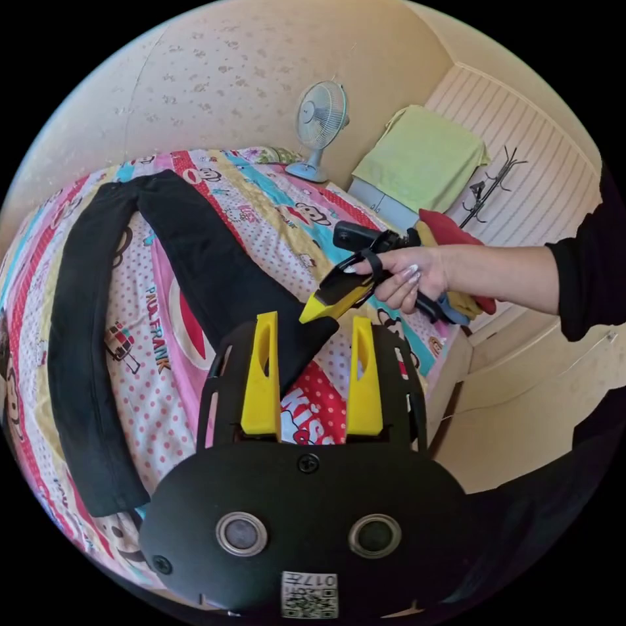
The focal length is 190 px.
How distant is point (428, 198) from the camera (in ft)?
4.642

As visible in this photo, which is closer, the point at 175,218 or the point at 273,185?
the point at 175,218

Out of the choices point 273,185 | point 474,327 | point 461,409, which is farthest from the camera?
point 474,327

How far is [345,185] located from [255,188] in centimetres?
176.1

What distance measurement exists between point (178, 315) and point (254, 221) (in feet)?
1.274

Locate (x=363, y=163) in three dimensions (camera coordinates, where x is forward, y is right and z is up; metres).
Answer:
(1.704, 0.573, 1.742)

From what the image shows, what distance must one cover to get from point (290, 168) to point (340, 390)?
132.9 cm

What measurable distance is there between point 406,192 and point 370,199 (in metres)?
0.445

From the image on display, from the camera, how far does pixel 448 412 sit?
1.168 meters

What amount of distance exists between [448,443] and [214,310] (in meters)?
1.541

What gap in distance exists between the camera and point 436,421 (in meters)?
1.130

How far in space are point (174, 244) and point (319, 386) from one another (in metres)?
0.447

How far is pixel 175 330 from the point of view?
0.921 feet

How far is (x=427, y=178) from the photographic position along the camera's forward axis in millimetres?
1337

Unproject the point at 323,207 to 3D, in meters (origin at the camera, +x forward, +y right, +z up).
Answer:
(0.796, 0.049, 0.497)

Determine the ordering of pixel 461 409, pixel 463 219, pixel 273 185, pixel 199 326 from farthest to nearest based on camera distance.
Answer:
pixel 463 219 → pixel 461 409 → pixel 273 185 → pixel 199 326

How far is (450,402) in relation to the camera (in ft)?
4.136

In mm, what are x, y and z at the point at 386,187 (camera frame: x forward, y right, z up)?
(1650, 783, 1366)

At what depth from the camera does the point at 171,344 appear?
10.48 inches

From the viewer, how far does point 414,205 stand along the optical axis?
1528 mm

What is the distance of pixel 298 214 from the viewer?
26.52 inches

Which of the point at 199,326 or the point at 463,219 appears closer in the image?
the point at 199,326
